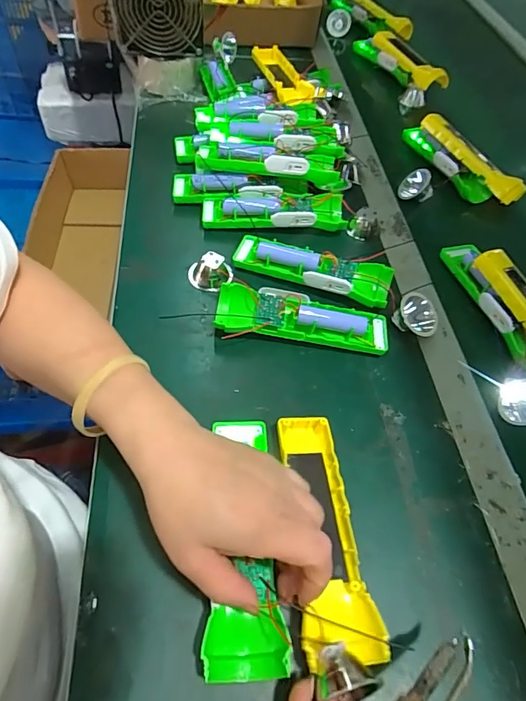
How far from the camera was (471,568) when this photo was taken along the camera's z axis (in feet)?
1.086

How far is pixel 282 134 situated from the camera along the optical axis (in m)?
0.517

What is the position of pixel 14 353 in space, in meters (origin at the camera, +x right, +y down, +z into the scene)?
(-0.172, 0.001, 0.305)

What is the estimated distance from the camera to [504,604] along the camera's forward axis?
31.9 cm

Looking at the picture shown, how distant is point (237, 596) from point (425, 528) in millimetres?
163

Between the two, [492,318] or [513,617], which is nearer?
[513,617]

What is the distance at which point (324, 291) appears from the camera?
1.471 feet

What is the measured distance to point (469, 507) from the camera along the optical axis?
14.01 inches

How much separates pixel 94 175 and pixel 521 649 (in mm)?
847

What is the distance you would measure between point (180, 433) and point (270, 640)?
146 mm

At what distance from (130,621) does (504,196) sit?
2.011ft

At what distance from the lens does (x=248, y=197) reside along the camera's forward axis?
1.608 ft

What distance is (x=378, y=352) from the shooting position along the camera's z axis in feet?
1.364

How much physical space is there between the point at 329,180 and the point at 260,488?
15.03 inches

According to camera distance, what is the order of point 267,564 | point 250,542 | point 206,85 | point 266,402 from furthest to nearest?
point 206,85
point 266,402
point 267,564
point 250,542

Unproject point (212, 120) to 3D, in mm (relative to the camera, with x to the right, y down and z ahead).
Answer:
(-63, -289, 540)

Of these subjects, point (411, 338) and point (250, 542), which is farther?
point (411, 338)

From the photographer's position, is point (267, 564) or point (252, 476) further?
point (267, 564)

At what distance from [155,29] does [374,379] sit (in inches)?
22.10

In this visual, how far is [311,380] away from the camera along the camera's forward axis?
0.405m

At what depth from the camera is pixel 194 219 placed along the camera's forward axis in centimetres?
51.5

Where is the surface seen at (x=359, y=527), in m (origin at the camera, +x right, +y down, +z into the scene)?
(0.072, 0.132, 0.337)

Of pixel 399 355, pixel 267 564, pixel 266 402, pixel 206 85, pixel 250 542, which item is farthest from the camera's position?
pixel 206 85
